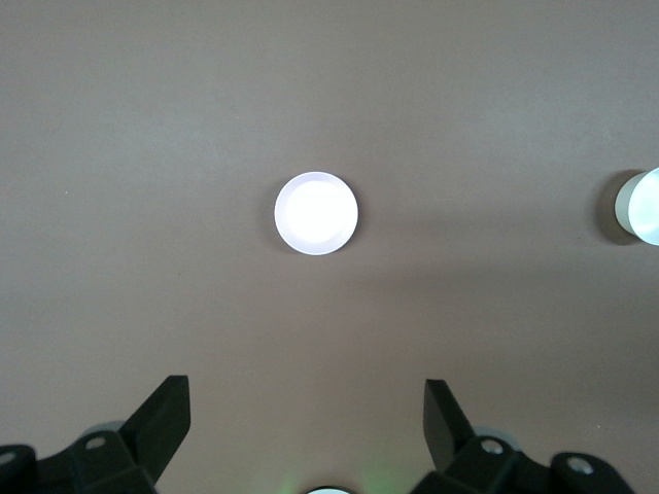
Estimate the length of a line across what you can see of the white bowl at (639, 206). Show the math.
Real size ≈ 9.4 cm
Edge pixels: (636, 174), (636, 237)
Size in pixels = 237 − 174 = 63 px
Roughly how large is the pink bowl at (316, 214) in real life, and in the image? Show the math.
Real size ≈ 12.2 cm
Edge pixels: (274, 214), (358, 214)
Size in pixels = 358 − 274 = 84 px
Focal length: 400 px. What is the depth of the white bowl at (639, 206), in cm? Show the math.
Distance from the camera = focal length × real size ÷ size in pixels = 400 × 9.4 ÷ 63 = 59.7 cm
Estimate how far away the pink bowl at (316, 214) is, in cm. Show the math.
Distance from the camera = focal length × real size ÷ size in pixels = 400 × 12.2 ÷ 84 = 58.1 cm
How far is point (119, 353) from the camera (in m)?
0.642
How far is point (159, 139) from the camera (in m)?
0.585
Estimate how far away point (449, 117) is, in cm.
58.9
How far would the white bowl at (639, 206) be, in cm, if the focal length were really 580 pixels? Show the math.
Distance from the camera = focal length × real size ÷ size in pixels = 580 × 9.4 ÷ 63 = 86.5 cm
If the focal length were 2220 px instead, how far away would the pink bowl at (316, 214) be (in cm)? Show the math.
Distance from the camera = focal length × real size ÷ size in pixels = 2220 × 12.2 ÷ 84 = 322.4 cm
